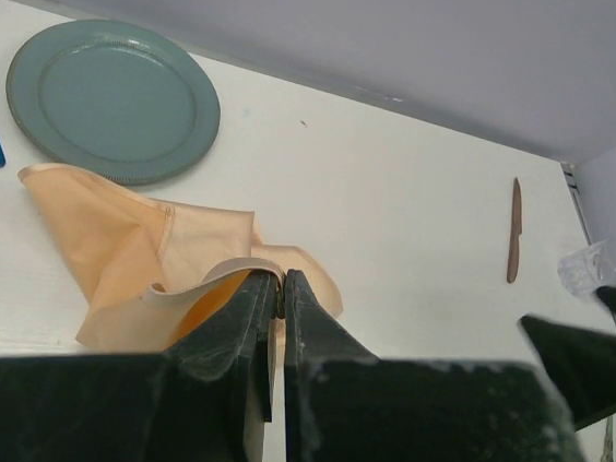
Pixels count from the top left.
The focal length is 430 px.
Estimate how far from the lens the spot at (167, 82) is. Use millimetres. Along the camera's viewing axis, the spot at (167, 82) is 516 mm out.
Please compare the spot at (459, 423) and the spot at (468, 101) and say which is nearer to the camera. Of the spot at (459, 423) and the spot at (468, 101), the lower depth value goes to the spot at (459, 423).
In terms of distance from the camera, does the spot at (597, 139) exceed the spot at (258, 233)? Yes.
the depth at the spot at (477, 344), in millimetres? Judging by eye, the spot at (477, 344) is 578 mm from the camera.
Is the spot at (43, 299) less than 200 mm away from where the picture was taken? No.
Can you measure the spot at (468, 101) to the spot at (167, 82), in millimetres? The spot at (167, 82) lies at a distance from the spot at (468, 101) of about 487 mm.
